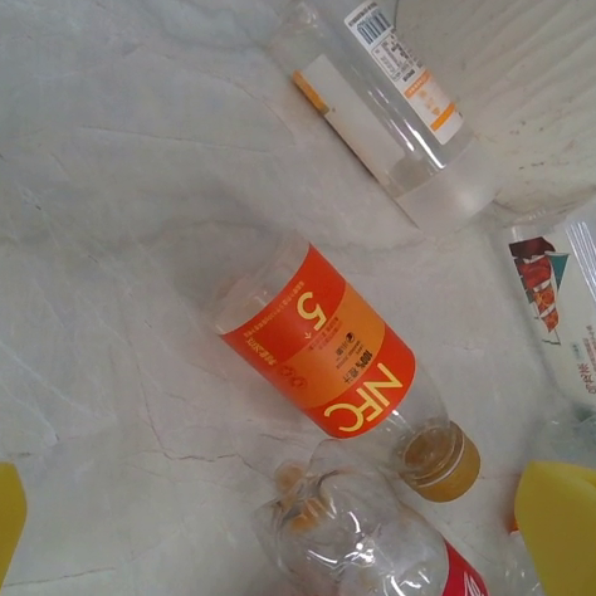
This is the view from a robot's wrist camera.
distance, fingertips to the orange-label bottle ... 11.2 cm.
